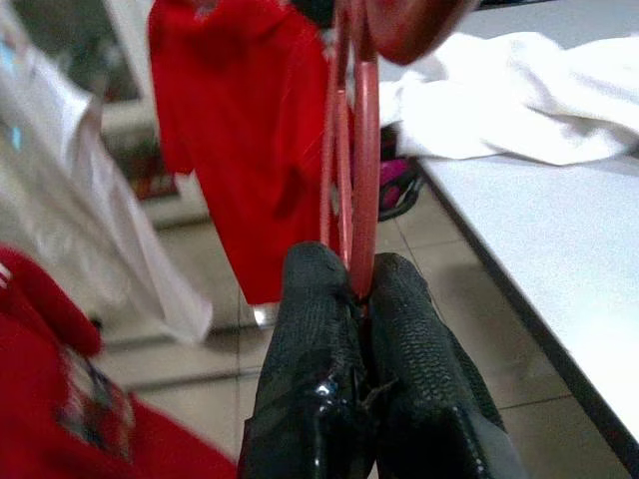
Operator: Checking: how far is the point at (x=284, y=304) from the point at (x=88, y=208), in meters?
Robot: approx. 0.646 m
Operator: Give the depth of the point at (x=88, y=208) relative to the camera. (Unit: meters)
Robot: approx. 0.615 m
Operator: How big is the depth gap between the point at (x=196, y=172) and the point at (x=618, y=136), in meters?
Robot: approx. 0.433 m
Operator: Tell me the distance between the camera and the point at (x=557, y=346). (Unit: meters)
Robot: approx. 0.175 m
